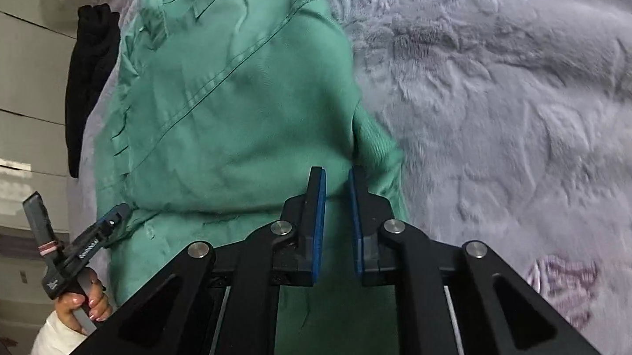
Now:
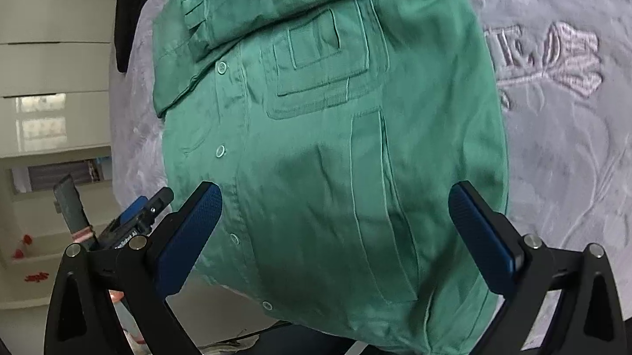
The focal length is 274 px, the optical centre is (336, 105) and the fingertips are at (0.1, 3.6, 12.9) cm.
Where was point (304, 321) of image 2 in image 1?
out of view
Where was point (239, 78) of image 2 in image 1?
[165, 252]
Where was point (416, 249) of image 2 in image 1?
out of view
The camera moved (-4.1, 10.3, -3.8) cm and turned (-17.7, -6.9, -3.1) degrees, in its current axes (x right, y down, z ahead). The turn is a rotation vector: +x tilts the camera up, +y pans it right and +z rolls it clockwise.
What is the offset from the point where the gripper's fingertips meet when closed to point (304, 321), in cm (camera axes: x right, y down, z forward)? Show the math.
In image 1: out of view, so can't triangulate
Depth by eye ≈ 20.2 cm
Right of the camera ≈ -3.1 cm
Down from the camera ≈ 21.0 cm
Offset = (right, down, depth) − fingertips = (-3.1, 21.0, 20.2) − (0.1, 3.6, 12.9) = (-3.2, 17.4, 7.3) cm
If I closed now, would that point be between the fingertips? no
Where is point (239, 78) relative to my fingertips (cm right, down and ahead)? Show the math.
In image 1: (165, 252)
Lens distortion: too large to triangulate
Depth by eye ≈ 30.4 cm
Right of the camera ≈ -11.3 cm
Down from the camera ≈ -3.2 cm
Offset = (right, down, depth) − fingertips = (-11.3, -3.2, 30.4) − (0.1, 3.6, 12.9) = (-11.4, -6.8, 17.5) cm
If I closed now, would that point be between the fingertips? no
